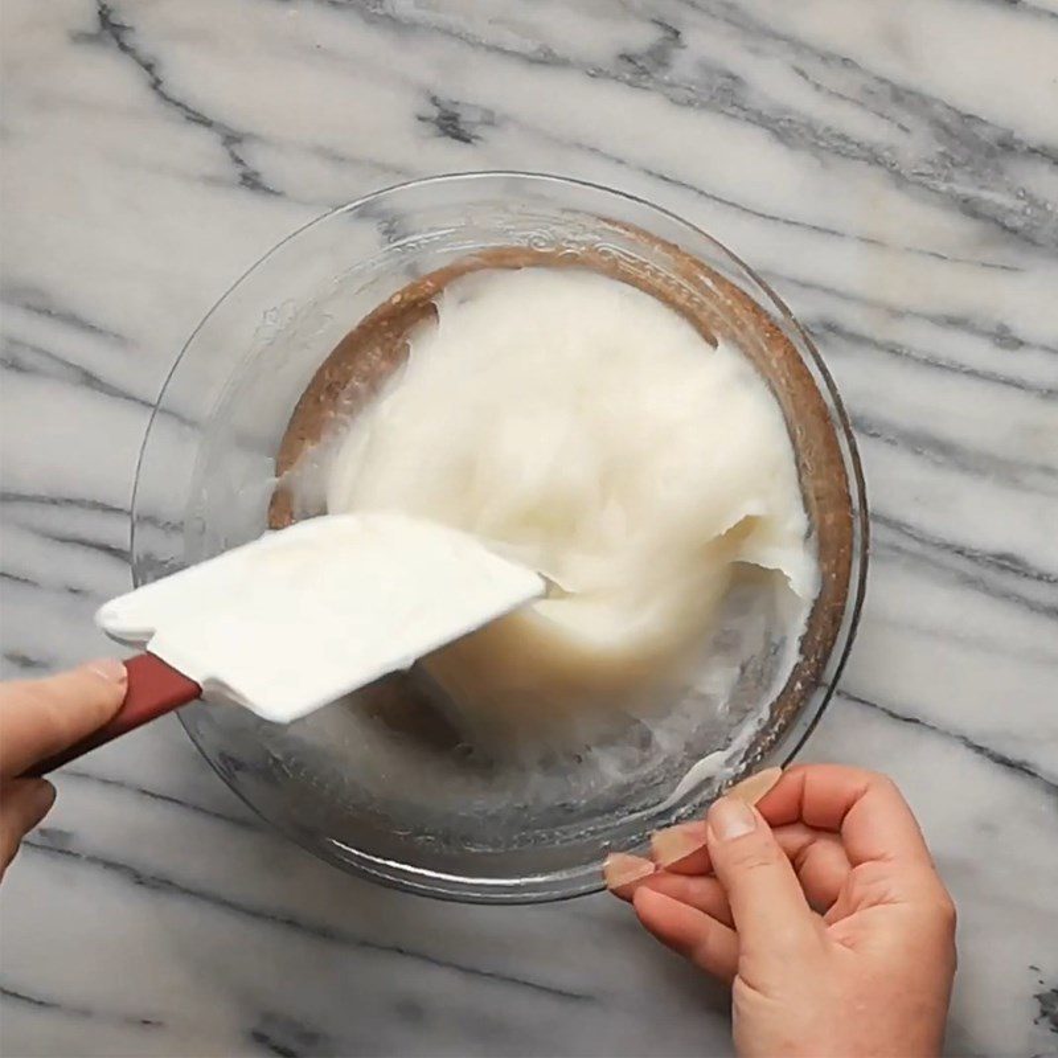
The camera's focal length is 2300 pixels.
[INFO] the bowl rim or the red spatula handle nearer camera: the red spatula handle
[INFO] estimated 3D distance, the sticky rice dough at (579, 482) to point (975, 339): 15.1 centimeters
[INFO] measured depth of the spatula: 66.2 centimeters
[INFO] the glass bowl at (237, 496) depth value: 77.6 centimeters
